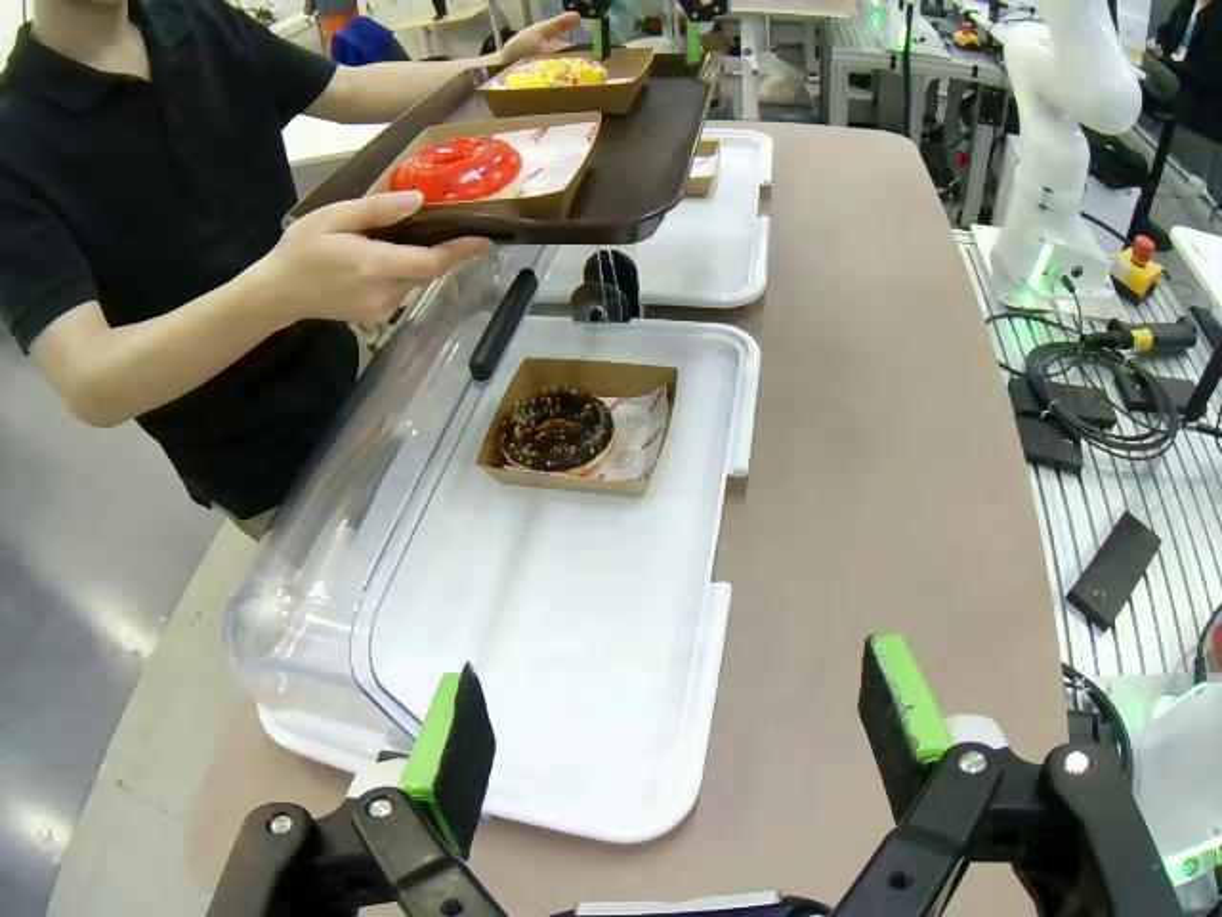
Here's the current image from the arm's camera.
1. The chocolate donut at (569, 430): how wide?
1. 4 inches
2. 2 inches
1. 4 inches
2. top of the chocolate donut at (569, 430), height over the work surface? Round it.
1 inch
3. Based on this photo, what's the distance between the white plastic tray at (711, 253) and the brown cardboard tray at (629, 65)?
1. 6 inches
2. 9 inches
2. 9 inches
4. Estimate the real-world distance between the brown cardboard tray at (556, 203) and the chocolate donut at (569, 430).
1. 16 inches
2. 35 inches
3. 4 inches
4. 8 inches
4. 8 inches
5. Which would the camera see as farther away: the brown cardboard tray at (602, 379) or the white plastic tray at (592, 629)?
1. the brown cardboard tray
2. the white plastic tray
1. the brown cardboard tray
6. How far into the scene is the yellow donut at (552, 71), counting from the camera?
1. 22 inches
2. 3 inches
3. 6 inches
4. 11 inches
1. 22 inches
